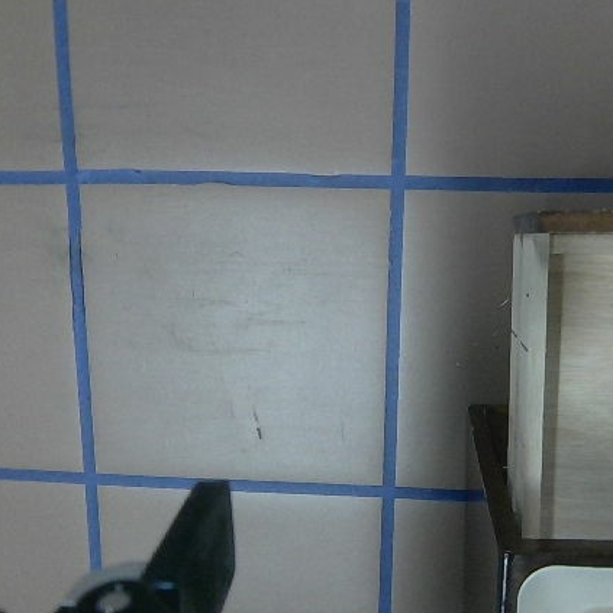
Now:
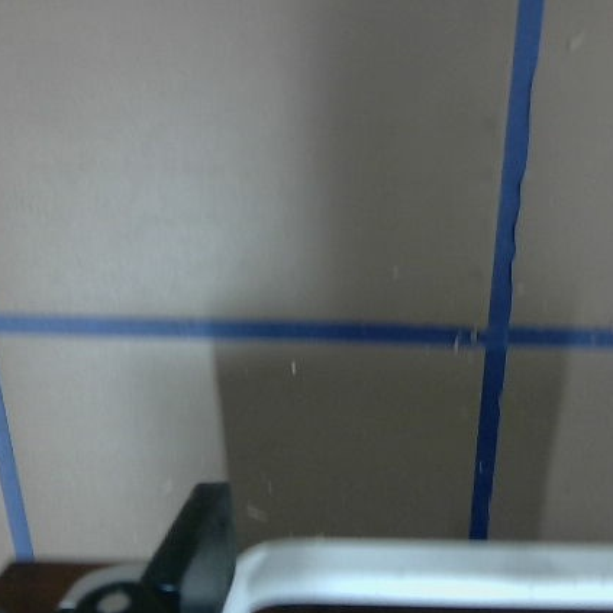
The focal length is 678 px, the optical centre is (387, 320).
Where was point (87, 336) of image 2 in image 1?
[468, 191]
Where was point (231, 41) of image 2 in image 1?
out of view
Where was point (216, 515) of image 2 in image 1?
on the gripper
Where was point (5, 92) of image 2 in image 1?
[445, 30]
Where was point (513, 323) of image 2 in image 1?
out of view
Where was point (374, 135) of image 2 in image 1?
out of view
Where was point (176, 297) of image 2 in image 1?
[530, 163]
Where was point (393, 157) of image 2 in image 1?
out of view
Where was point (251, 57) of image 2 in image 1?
[598, 8]
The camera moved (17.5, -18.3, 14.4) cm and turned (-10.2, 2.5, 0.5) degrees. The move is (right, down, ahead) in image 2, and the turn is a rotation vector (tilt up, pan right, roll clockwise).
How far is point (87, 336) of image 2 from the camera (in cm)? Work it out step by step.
In image 1: (468, 191)
Lens distortion: small
With the camera's turn undone = (468, 191) rotated by (10.2, -2.5, -0.5) degrees = (440, 60)
Disparity in x = 440 - 87 = 353 px
Pixels from centre = 440 - 387 = 53 px
Depth = (focal length · move right - pixels from centre · move ahead) / disparity = (678 · 17.5 - 53 · 14.4) / 353 = (11865 - 763.2) / 353 = 11101.8 / 353 = 31.4 cm
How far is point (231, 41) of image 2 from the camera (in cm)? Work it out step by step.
In image 1: out of view, so can't triangulate
Depth ≈ 26.8 cm
